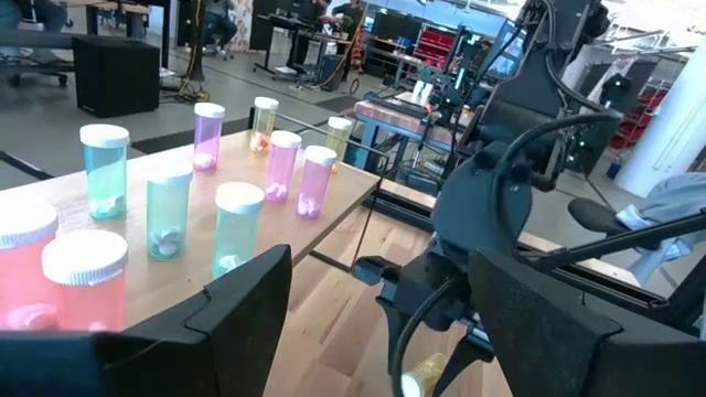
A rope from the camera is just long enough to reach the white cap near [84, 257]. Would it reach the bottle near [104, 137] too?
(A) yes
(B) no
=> B
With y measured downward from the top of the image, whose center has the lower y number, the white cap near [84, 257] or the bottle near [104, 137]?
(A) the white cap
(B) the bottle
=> B
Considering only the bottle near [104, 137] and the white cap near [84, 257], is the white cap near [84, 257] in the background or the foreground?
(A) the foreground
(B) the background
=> A
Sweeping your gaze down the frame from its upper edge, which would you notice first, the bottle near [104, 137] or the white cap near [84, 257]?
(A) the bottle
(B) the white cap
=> A
